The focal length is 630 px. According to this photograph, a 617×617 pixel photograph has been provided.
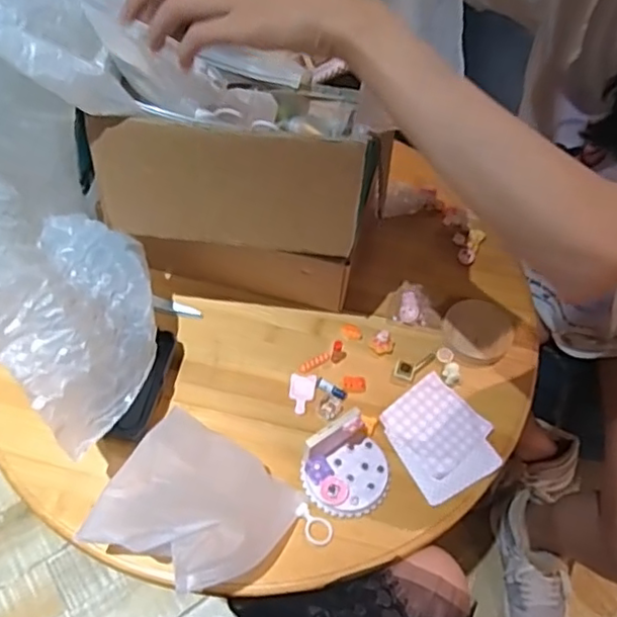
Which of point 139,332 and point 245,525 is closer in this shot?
point 245,525

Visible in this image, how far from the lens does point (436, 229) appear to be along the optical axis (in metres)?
0.699

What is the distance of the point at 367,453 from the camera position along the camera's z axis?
55.5 cm

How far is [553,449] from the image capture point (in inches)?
37.79

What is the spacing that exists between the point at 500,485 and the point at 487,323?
1.476ft

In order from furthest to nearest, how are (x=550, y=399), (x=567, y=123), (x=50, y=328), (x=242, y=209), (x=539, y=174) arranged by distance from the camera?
(x=550, y=399), (x=567, y=123), (x=242, y=209), (x=50, y=328), (x=539, y=174)

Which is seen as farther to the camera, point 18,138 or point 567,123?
point 567,123

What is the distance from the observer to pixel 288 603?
1.649 ft

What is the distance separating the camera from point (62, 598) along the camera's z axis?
3.105 ft

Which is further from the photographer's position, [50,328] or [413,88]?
[50,328]

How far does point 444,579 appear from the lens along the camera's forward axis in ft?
1.708

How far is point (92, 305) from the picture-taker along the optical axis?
509mm

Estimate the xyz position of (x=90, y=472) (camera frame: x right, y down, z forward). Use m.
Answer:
(-0.191, 0.144, 0.550)

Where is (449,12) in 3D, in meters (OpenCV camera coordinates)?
(0.117, -0.246, 0.521)

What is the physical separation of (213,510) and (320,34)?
1.152 ft

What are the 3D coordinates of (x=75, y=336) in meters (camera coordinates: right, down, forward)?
(-0.179, 0.021, 0.482)

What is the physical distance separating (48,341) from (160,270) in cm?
19.3

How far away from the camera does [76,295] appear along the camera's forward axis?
19.57 inches

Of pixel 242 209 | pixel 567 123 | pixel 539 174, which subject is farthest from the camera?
pixel 567 123

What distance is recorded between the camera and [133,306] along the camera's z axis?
55.2 cm

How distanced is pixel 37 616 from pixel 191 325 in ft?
1.980

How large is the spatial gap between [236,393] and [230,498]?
12.6cm

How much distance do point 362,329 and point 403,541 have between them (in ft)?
0.679
